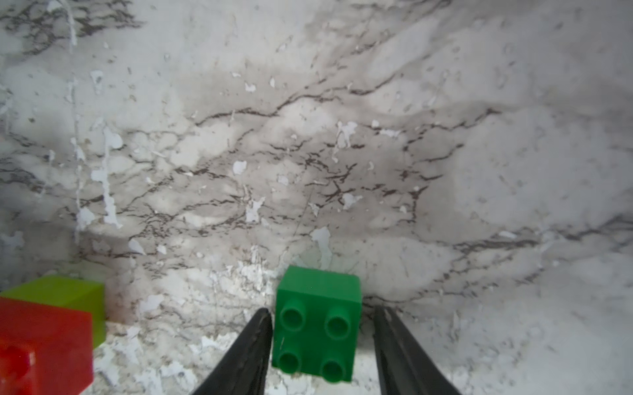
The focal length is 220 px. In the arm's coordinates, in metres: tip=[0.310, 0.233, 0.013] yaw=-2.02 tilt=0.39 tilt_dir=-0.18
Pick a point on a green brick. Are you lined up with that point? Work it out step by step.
Green brick: at (318, 323)
Spot straight below the gripper: (319, 322)
Offset right in the picture ≈ 0.001 m
Offset up in the picture ≈ 0.008 m
Picture right, in the arm's axes = (cos(yaw), sin(yaw)) = (cos(-2.02), sin(-2.02)) = (-0.434, -0.901)
Picture up, in the arm's axes = (-sin(yaw), cos(yaw)) = (0.901, -0.434)
Move = offset right × picture right + offset up × picture up = 0.001 × (-0.434, -0.901) + 0.008 × (0.901, -0.434) = (0.007, -0.004) m
Goal = tip + move = (0.310, 0.233) + (0.007, -0.004) = (0.317, 0.229) m
Length of the move = √(0.007² + (-0.004)²) = 0.008 m
Lined up (within 0.02 m)? 0.008 < 0.02, so yes
